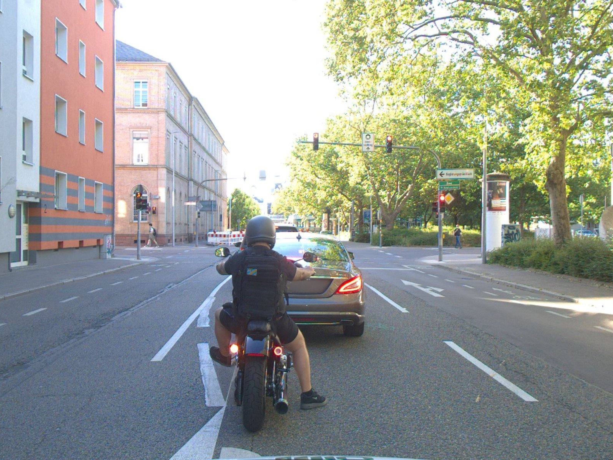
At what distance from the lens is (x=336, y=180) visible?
70.4 metres

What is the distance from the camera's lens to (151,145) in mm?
47823

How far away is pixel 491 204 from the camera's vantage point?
32.4m

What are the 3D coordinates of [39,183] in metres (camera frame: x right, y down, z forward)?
(-9.38, -1.54, 21.50)

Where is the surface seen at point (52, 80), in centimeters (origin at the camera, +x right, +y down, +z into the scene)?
(-935, -526, 2256)

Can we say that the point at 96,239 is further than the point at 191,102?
No

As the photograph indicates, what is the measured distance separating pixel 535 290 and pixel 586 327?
6.89 meters

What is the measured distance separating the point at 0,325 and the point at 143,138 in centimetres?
3962

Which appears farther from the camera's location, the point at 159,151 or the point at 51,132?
the point at 159,151

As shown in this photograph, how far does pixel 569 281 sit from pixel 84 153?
1949 cm

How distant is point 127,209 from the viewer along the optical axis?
47771mm

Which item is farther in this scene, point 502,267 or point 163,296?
point 502,267

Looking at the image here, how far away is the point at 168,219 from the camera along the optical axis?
165 feet

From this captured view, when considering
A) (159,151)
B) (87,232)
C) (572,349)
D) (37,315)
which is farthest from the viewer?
(159,151)

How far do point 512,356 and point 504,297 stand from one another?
7364 millimetres

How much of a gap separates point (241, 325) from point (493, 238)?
29.3m

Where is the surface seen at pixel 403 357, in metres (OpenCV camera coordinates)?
(1.17, 1.46, 7.50)

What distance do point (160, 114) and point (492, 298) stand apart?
125ft

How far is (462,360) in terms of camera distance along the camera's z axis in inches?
293

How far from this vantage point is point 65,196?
24.3m

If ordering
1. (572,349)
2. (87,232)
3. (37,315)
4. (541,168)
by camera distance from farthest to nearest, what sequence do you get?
(87,232) → (541,168) → (37,315) → (572,349)

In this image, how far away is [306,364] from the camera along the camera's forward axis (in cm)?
527

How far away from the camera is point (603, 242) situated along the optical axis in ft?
56.3
